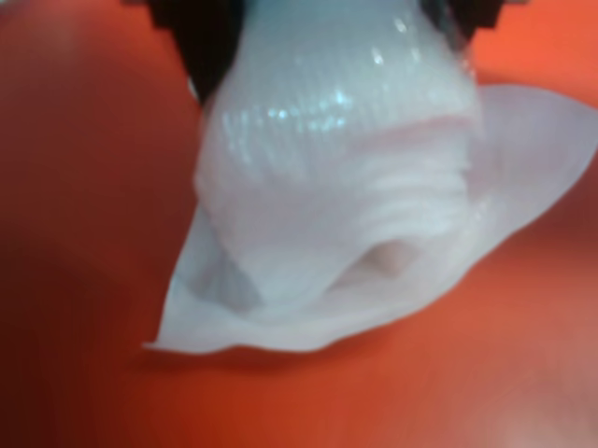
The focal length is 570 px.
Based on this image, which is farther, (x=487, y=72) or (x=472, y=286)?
(x=487, y=72)

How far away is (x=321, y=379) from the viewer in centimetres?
8.8

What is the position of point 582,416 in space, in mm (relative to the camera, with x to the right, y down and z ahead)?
(42, 29, 85)

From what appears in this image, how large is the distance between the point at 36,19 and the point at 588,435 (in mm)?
138

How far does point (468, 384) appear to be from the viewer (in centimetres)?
8.7

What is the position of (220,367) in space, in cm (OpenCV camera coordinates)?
(-1.2, 2.3, 8.9)

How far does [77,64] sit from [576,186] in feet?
0.34

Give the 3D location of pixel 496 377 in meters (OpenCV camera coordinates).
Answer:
(0.030, 0.024, 0.088)

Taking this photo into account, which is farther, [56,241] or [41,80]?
[41,80]

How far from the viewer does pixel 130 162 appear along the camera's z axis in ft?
0.36

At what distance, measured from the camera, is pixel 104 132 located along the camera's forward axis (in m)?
0.12

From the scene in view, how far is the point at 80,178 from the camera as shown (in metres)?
0.11

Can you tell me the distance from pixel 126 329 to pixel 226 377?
0.061 ft

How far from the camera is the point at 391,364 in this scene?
0.293ft

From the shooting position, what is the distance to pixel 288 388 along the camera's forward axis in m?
0.09

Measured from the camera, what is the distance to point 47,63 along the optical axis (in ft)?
0.41

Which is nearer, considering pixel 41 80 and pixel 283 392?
pixel 283 392

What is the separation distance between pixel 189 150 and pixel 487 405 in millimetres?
70

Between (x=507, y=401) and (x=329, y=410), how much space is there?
1.05 inches

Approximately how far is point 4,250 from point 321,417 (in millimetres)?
62

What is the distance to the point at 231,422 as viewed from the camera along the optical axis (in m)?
0.09
